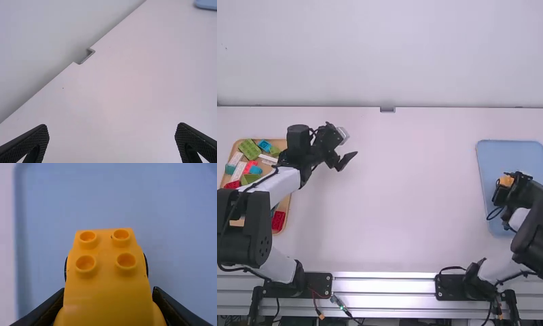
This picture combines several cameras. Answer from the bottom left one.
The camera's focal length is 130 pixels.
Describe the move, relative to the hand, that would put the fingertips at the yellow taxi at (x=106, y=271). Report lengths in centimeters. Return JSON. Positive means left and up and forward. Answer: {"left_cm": 0.2, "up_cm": 3.4, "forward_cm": -1.8}
